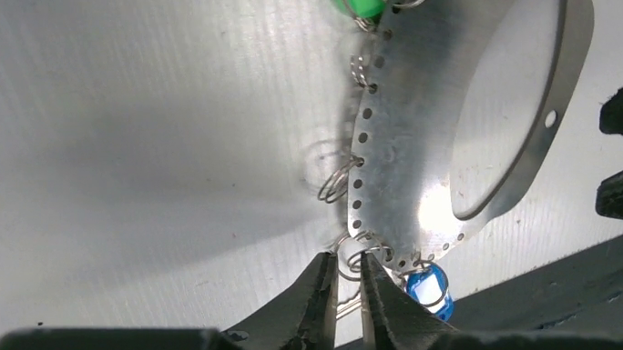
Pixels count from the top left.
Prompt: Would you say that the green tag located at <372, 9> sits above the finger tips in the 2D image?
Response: yes

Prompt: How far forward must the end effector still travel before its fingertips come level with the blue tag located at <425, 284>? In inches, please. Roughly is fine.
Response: 1 inch

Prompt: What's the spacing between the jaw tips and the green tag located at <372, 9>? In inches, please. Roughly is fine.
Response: 4 inches

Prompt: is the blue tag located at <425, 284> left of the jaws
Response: no

